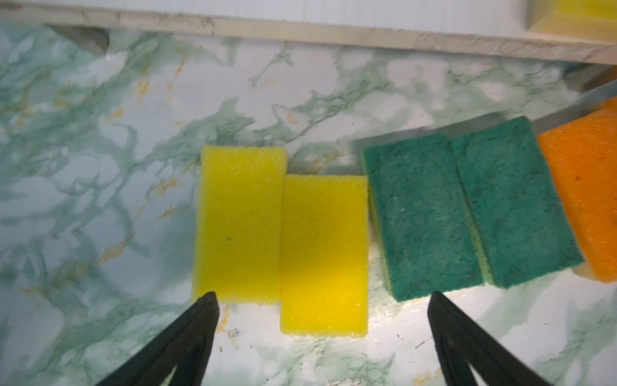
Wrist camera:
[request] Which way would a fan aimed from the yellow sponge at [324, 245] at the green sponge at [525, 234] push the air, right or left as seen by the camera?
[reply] right
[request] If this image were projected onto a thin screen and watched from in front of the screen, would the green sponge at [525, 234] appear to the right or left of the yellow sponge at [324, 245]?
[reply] right
